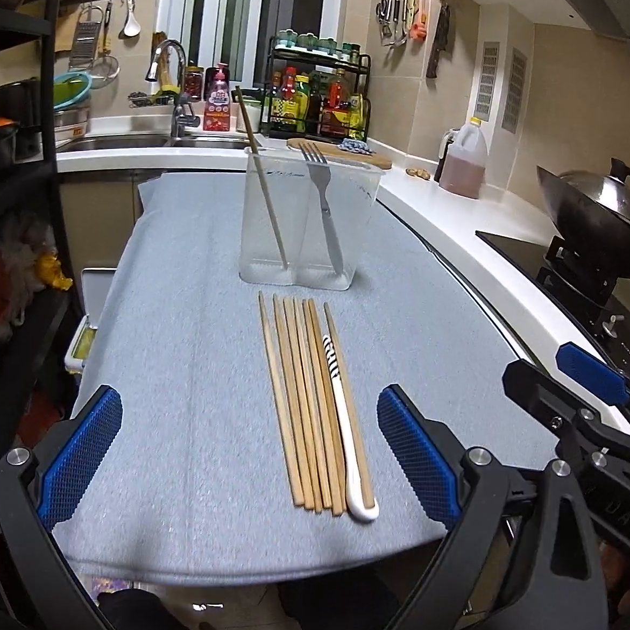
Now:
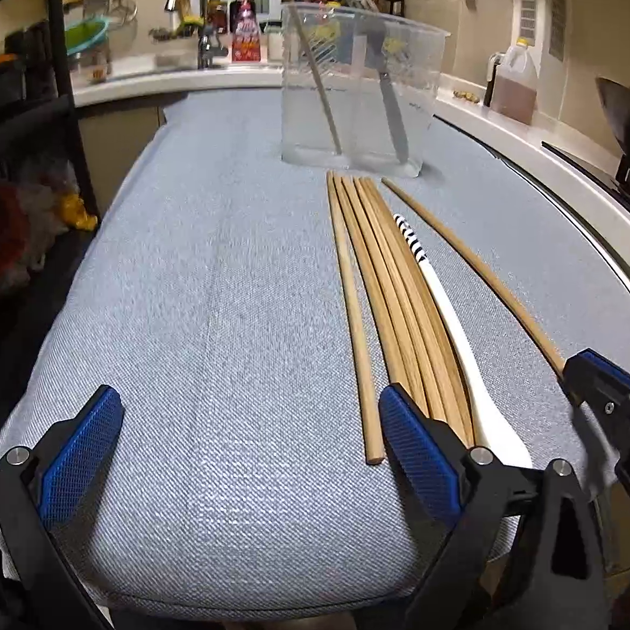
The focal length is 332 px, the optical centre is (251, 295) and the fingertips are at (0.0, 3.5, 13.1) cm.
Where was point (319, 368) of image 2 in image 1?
[254, 453]
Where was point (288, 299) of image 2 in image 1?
[237, 407]
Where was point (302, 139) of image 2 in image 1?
[257, 250]
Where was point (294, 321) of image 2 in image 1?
[240, 423]
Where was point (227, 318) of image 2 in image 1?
[201, 422]
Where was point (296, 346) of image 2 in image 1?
[241, 439]
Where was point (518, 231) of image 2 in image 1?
[428, 336]
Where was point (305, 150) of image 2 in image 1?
[259, 265]
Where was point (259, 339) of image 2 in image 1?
[220, 435]
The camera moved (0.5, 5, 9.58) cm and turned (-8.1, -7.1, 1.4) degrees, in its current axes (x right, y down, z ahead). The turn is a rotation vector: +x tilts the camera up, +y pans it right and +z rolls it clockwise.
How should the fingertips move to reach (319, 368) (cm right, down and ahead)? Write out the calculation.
Match in image 1: (254, 453)
Lens distortion: too large to triangulate
Depth ≈ 12.8 cm
Right of the camera = (x - centre x) × depth / focal length = (319 - 251) × 12.8 / 332 = 2.6 cm
Down from the camera = (y - centre y) × depth / focal length = (368 - 295) × 12.8 / 332 = 2.8 cm
Offset = (right, down, depth) - fingertips = (2.6, 2.8, 12.8) - (0.0, 3.5, 13.1) = (2.6, -0.7, -0.3) cm
Between the fingers? maybe
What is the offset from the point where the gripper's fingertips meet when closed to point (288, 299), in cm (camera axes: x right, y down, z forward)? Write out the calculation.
Match in image 1: (237, 407)
Lens distortion: too large to triangulate
Depth ≈ 15.7 cm
Right of the camera = (x - centre x) × depth / focal length = (288 - 251) × 15.7 / 332 = 1.7 cm
Down from the camera = (y - centre y) × depth / focal length = (299 - 295) × 15.7 / 332 = 0.2 cm
Offset = (right, down, depth) - fingertips = (1.7, 0.2, 15.7) - (0.0, 3.5, 13.1) = (1.7, -3.3, 2.6) cm
Between the fingers? no
